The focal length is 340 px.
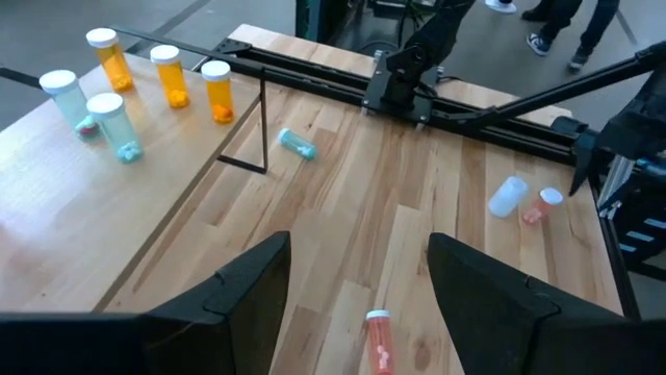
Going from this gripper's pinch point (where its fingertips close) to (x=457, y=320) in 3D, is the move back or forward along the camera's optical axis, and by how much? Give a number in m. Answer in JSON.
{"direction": "back", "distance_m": 0.021}

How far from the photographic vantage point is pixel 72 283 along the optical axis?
238 millimetres

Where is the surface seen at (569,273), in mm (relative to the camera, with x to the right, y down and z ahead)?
(323, 114, 459)

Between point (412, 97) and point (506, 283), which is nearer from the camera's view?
point (506, 283)

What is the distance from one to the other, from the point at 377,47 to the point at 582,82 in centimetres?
201.3

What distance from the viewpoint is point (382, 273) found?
0.431m

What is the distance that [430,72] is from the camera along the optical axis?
0.680 meters

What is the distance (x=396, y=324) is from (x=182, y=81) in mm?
359

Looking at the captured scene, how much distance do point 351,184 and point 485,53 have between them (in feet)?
8.422

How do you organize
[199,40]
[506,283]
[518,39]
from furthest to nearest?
1. [518,39]
2. [199,40]
3. [506,283]

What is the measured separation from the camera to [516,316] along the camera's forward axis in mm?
66

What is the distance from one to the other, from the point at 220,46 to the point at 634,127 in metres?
0.703

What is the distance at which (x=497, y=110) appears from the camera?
0.568 meters

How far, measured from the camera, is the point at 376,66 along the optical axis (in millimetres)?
698

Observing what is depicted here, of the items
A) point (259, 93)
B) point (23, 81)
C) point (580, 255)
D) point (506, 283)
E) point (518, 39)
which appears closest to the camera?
point (506, 283)

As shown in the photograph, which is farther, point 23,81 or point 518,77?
point 518,77

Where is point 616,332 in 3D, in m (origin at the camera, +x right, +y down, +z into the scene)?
(0.039, 0.020, 0.046)

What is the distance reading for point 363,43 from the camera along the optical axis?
7.667 ft

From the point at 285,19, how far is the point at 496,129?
96.22 inches

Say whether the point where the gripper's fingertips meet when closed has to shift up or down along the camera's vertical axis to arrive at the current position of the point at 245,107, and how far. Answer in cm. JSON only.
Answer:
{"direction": "up", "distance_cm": 11.3}

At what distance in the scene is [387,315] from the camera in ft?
1.225

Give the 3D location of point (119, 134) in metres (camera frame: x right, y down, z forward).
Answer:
(-0.189, -0.048, 0.292)

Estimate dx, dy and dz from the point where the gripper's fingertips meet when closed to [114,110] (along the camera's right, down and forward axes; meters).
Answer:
(-0.189, -0.084, 0.163)

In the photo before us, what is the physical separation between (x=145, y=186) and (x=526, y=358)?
31.3 centimetres

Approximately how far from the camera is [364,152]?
564mm

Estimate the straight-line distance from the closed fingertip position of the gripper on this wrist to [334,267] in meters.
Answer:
0.329

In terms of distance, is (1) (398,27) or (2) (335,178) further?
(1) (398,27)
